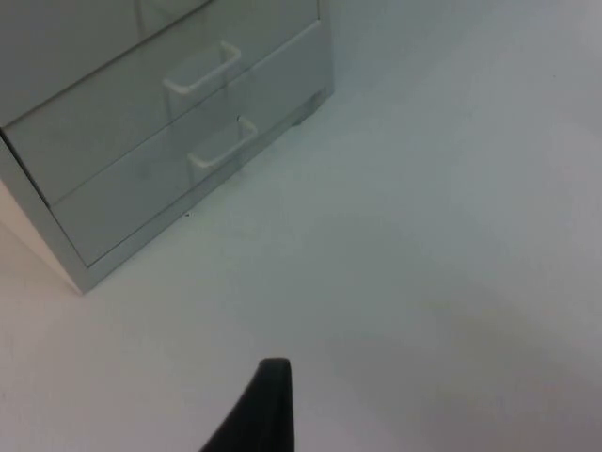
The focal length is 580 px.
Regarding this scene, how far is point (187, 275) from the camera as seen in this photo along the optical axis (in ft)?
1.65

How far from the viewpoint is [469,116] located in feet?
1.97

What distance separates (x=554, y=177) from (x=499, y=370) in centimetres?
20.9

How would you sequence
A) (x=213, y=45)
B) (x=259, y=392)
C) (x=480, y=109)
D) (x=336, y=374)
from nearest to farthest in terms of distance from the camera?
(x=259, y=392), (x=336, y=374), (x=213, y=45), (x=480, y=109)

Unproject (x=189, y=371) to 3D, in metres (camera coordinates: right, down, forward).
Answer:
(-0.088, 0.103, 0.444)

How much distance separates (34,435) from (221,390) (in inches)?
5.45

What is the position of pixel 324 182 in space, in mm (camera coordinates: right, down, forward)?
(19, -53, 561)

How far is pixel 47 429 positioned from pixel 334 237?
0.889 ft

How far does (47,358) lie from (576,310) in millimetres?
414

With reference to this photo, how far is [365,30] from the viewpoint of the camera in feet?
2.38

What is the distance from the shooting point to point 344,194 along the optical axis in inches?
21.55

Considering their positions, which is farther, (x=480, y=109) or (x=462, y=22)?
(x=462, y=22)

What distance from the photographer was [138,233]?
51.6cm

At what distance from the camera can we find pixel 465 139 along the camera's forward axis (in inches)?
22.76

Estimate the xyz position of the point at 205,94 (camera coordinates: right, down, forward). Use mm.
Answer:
(-85, -122, 496)

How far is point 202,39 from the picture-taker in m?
0.47

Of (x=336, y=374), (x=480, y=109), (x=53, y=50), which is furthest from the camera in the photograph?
(x=480, y=109)

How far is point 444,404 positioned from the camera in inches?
15.95

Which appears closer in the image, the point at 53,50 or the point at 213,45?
the point at 53,50

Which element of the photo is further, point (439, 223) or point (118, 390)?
point (439, 223)

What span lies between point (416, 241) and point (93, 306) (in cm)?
28.2

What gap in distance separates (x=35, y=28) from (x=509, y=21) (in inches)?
21.87

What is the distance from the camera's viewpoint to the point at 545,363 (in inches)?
16.41
